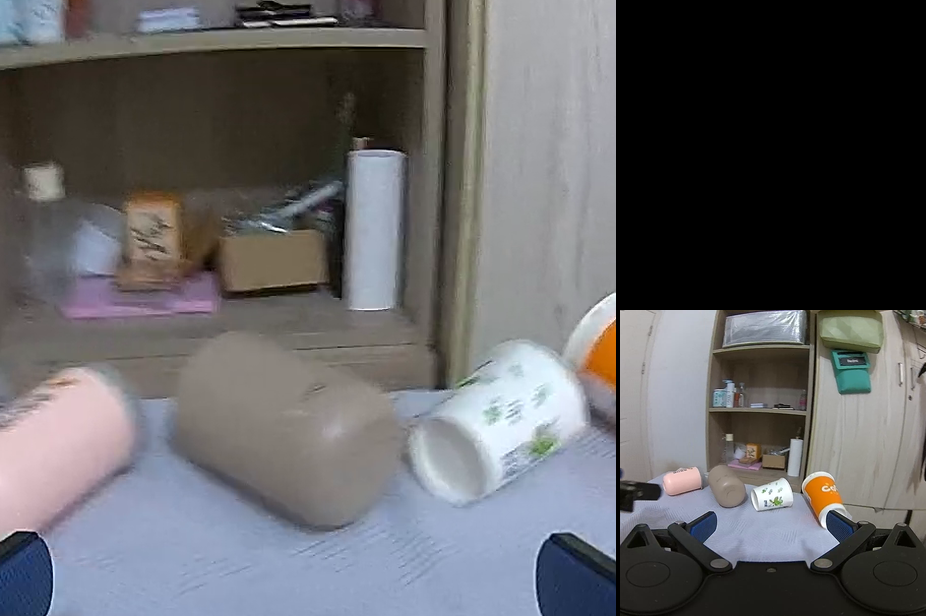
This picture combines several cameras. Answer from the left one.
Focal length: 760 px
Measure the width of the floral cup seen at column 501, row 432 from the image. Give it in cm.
About 6 cm across.

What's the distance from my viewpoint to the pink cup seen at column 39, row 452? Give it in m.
Roughly 0.35 m from the viewpoint.

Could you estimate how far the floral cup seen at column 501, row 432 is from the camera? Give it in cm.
Around 38 cm.

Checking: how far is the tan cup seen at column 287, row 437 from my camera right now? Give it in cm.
About 35 cm.

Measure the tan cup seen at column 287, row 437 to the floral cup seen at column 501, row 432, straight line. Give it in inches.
~4 in

